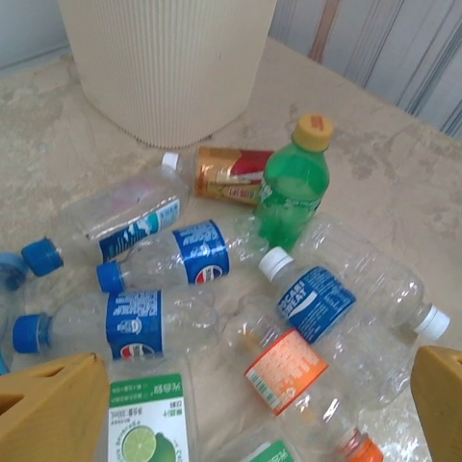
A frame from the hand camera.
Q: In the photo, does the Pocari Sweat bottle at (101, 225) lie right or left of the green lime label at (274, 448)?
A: left
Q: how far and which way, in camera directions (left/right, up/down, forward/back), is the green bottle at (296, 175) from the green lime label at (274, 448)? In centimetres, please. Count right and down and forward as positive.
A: +2.3, -20.3, +6.6
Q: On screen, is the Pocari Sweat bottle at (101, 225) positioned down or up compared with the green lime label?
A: up
